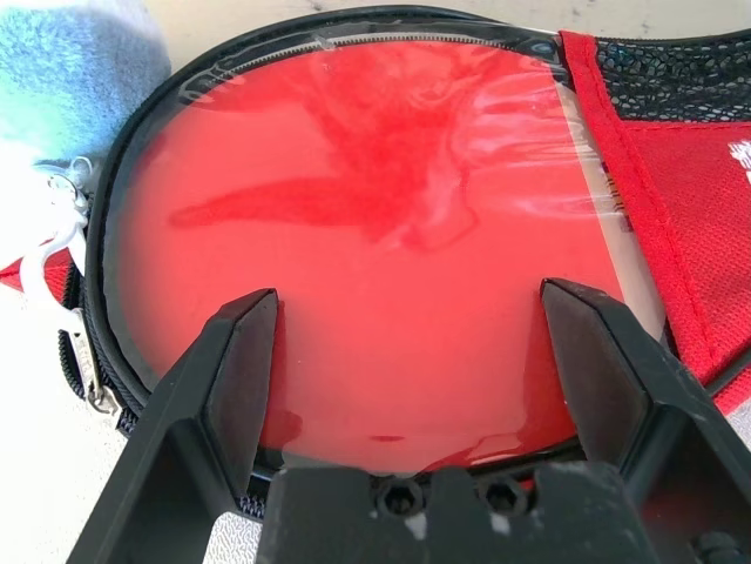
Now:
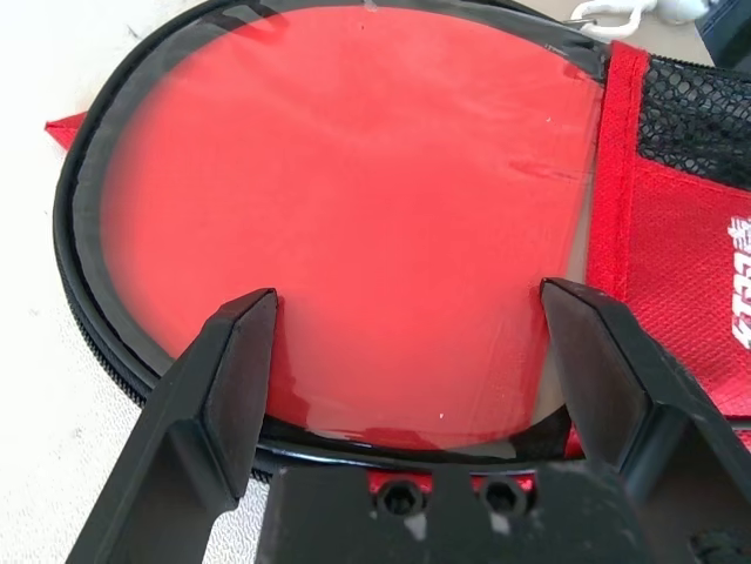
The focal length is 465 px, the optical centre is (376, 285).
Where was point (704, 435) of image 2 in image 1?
on the gripper
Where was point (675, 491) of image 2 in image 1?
on the gripper
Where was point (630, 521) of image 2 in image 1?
on the gripper
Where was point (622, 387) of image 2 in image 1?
on the gripper
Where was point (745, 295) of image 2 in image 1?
out of view
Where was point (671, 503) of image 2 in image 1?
on the gripper
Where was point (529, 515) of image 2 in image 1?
on the gripper
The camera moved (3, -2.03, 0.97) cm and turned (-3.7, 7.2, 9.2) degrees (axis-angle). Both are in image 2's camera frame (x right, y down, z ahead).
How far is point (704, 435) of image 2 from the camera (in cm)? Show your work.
Match in image 1: it moves with the camera, so can't triangulate
Estimated depth ≈ 6.6 cm
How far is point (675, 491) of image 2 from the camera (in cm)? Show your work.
Match in image 1: it moves with the camera, so can't triangulate
Estimated depth ≈ 7.2 cm
